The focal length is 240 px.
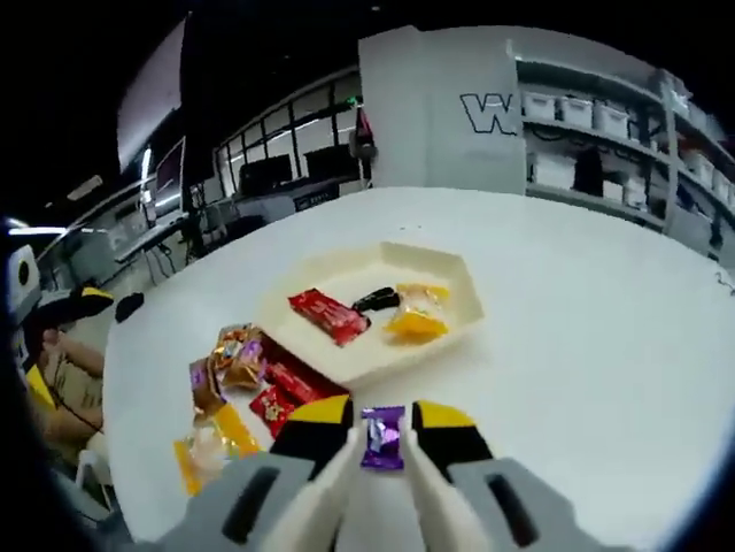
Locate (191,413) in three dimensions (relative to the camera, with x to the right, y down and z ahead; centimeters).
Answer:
(-16.7, 11.0, 14.1)

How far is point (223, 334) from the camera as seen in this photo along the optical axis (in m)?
0.227

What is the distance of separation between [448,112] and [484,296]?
8.351 ft

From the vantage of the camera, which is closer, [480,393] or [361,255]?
[480,393]

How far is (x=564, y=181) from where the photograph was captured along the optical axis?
146.3cm

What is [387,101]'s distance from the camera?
197.2 cm

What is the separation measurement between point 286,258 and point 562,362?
1.425ft

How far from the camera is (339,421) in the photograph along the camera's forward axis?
0.256 feet

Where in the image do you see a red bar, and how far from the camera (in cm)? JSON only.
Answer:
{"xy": [329, 315], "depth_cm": 21.6}

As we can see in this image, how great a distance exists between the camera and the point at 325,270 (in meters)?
0.301

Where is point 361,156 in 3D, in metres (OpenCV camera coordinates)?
(-0.206, -1.422, 2.309)

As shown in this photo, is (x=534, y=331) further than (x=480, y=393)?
Yes

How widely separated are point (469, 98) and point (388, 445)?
274.3 centimetres

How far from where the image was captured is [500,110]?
1.666m

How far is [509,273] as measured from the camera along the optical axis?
11.39 inches

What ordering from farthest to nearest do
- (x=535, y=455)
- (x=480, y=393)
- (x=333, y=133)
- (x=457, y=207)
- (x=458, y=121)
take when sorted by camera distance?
(x=333, y=133) → (x=458, y=121) → (x=457, y=207) → (x=480, y=393) → (x=535, y=455)

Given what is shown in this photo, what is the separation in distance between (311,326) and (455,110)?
2634 millimetres

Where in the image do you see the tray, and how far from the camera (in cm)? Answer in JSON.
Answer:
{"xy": [459, 280], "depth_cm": 24.2}

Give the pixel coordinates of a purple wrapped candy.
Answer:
[384,437]

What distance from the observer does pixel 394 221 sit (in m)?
0.539
